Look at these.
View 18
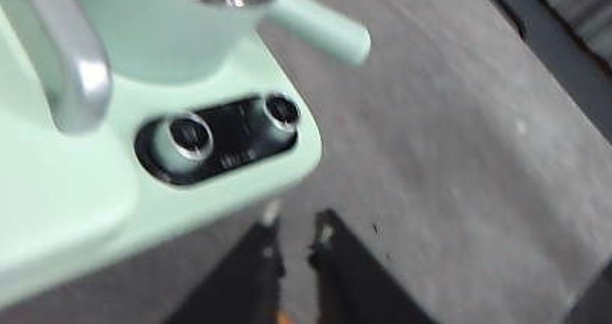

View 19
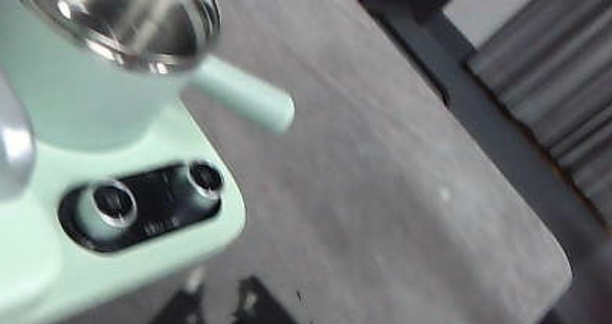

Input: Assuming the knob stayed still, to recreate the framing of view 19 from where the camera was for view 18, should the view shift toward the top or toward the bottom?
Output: Toward the top.
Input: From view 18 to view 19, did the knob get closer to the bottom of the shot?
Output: Yes.
